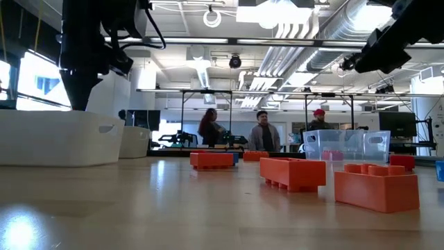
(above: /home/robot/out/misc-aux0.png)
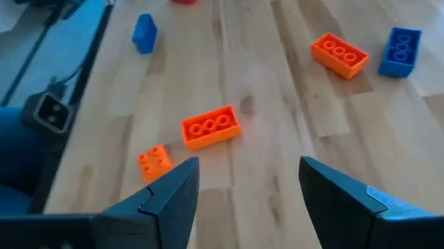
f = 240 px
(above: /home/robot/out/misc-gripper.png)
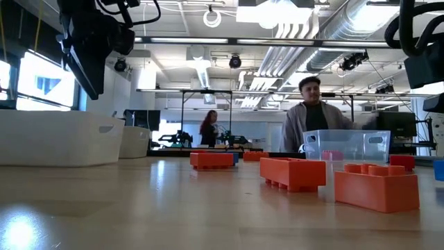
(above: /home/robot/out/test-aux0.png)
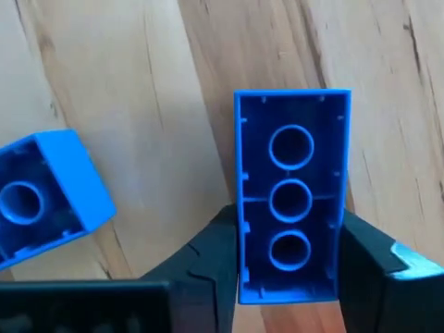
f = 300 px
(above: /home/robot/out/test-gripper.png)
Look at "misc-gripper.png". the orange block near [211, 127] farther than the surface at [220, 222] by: 4 cm.
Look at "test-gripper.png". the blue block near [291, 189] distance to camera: 9 cm.
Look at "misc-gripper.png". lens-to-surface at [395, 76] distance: 28 cm.
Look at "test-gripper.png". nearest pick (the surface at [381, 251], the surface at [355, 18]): The surface at [381, 251].
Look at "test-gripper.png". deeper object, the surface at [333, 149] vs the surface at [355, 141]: The surface at [355, 141].
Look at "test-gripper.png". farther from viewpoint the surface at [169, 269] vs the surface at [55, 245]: The surface at [55, 245].
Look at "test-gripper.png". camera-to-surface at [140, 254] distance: 12 cm.
